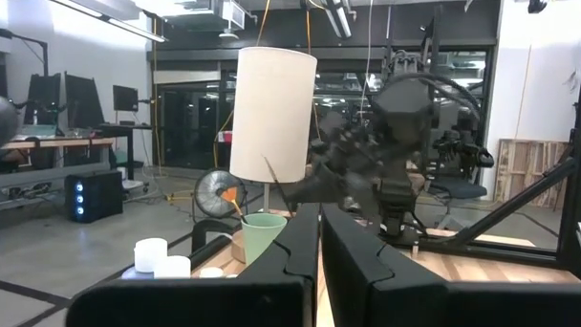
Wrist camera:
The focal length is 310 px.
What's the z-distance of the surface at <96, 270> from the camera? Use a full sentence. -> Looking through the camera, the surface at <96, 270> is about 225.1 centimetres away.
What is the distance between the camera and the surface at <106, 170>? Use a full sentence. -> The distance from the camera to the surface at <106, 170> is 352.3 centimetres.
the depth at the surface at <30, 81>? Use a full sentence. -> The z-distance from the camera to the surface at <30, 81> is 359.7 centimetres.
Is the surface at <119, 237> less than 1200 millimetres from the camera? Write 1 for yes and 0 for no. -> 0
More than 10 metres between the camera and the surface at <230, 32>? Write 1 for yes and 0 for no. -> 0
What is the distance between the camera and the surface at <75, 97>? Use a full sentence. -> From where the picture was taken, the surface at <75, 97> is about 351.6 centimetres away.
